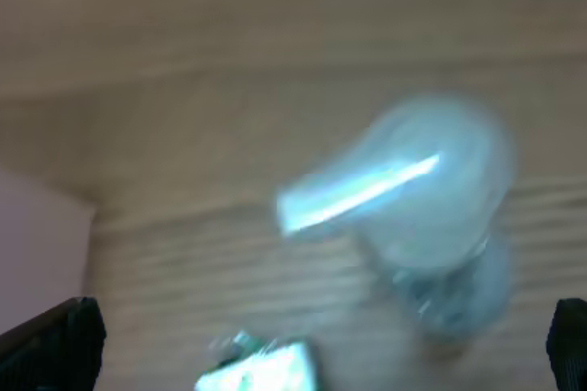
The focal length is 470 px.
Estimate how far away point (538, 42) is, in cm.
29.6
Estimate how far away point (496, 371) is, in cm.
23.5
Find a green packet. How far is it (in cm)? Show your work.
Location: (263, 387)
Edges: (199, 379), (316, 379)
Apparent size = 316 - 199 = 117 px
True size ≈ 5.8 cm
Depth = focal length × true size / apparent size = 470 × 5.8 / 117 = 23.3 cm
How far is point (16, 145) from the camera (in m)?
0.330
